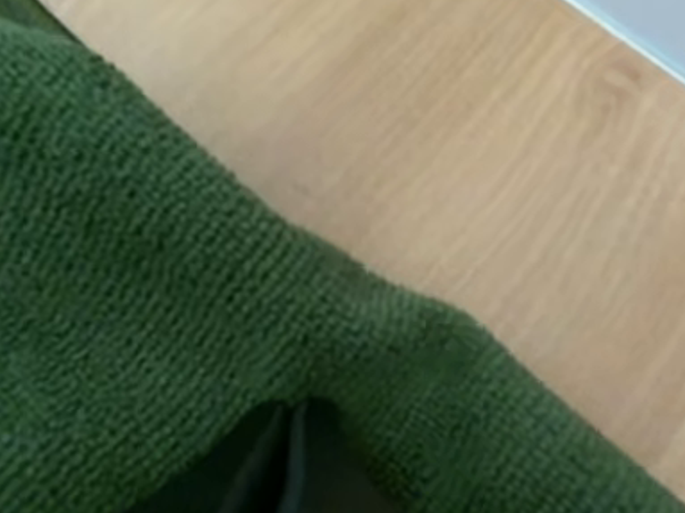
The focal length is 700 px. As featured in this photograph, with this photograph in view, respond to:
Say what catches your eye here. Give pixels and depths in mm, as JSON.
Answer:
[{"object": "towel", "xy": [13, 258], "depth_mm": 127}]

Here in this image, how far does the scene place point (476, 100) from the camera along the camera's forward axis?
0.499 ft

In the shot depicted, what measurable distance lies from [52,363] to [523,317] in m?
0.087

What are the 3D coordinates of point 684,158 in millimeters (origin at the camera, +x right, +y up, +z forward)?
(74, 21, 146)

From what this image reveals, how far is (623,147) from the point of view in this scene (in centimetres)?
14.8

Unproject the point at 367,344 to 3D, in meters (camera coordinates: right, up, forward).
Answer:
(0.004, -0.015, 0.118)

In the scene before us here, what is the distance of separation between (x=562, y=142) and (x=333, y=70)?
0.175ft

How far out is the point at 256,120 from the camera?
15.2cm

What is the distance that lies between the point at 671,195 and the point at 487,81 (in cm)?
4.7

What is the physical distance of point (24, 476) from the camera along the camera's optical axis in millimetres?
114

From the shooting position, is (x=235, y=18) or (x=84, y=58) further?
(x=235, y=18)

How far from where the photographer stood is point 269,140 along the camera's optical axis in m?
0.151

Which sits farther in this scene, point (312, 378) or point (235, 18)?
point (235, 18)

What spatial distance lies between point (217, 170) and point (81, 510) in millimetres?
61

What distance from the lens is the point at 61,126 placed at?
127mm

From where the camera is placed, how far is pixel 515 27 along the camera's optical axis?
6.22 inches

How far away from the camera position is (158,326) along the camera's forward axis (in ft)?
0.403
